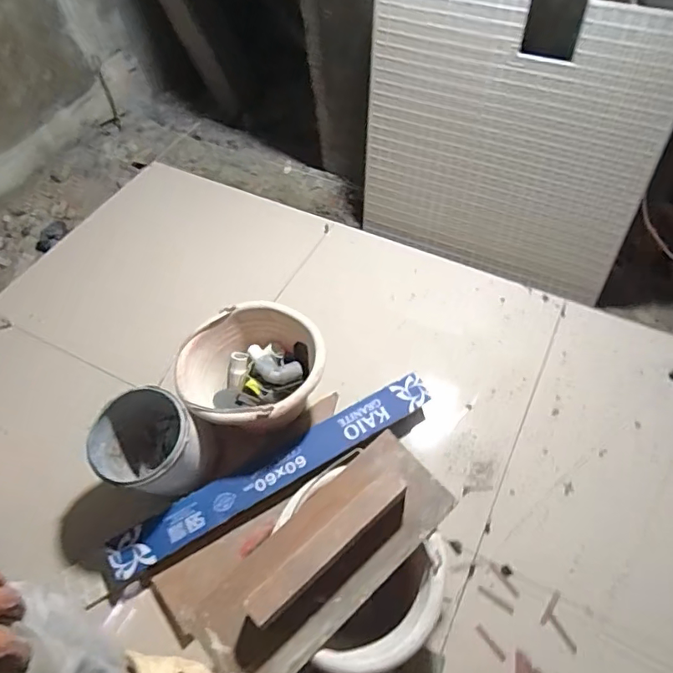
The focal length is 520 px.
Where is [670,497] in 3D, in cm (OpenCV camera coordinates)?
(58.1, 28.0, 86.3)

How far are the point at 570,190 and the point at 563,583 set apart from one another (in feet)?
2.350

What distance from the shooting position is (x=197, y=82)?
1.589 m

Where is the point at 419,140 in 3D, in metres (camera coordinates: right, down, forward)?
(0.185, -0.433, 1.113)

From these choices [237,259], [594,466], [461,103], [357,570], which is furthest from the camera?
[237,259]

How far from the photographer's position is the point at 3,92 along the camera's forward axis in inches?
52.10

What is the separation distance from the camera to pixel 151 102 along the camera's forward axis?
1.516 meters

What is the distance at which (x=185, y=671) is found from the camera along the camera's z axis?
2.577 ft

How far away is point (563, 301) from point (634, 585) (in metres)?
0.557

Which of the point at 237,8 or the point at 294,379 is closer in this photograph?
the point at 294,379

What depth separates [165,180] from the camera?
4.719ft

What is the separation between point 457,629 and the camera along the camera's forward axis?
0.797 m

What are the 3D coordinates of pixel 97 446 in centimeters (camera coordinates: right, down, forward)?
(-37.8, 17.5, 87.3)

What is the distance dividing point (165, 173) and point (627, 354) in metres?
1.233

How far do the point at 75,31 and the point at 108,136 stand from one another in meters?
0.268

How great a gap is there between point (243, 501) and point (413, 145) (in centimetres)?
80.8

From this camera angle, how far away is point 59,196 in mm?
1405

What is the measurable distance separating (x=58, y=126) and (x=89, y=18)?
0.292m

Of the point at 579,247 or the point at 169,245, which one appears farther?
the point at 169,245

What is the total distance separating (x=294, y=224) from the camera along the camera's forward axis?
133.0cm

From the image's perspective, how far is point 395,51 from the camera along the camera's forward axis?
39.92 inches

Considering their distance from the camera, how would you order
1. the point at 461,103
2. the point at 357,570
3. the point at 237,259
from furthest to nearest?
the point at 237,259 → the point at 461,103 → the point at 357,570
